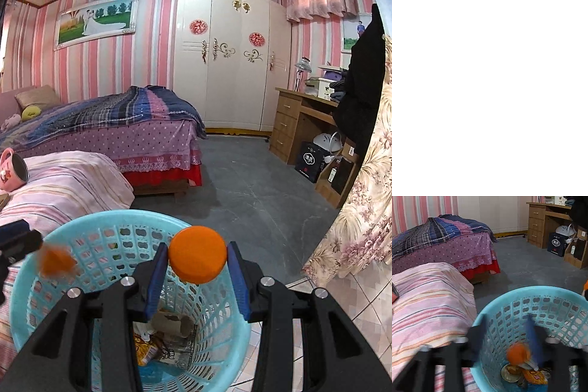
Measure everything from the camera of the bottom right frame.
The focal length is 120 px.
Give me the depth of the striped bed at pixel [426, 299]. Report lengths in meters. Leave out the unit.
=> 0.249
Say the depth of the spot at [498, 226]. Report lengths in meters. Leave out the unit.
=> 2.140
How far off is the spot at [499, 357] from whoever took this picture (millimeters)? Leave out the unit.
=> 285
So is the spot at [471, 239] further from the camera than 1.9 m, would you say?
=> No.
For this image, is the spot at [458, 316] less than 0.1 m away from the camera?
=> No.
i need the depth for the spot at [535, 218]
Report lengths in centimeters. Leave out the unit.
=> 157.2
